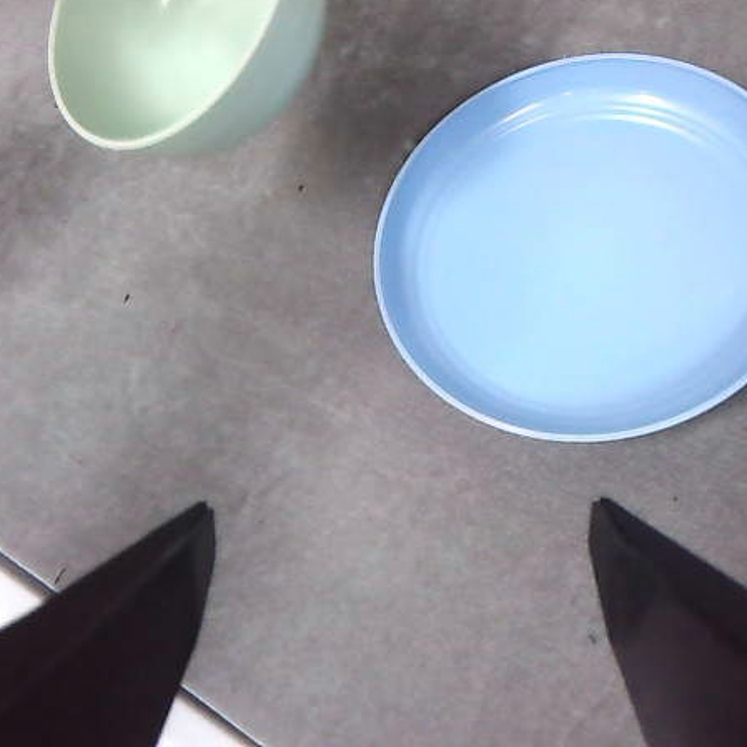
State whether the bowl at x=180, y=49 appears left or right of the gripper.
left
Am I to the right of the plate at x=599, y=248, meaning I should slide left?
No
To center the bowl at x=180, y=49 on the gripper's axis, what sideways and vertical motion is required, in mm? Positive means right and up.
-106, 74
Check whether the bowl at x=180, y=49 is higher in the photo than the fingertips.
Yes
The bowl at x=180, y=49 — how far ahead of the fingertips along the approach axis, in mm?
283
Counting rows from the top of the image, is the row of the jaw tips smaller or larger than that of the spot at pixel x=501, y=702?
Smaller
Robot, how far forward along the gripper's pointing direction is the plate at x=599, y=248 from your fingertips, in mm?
252
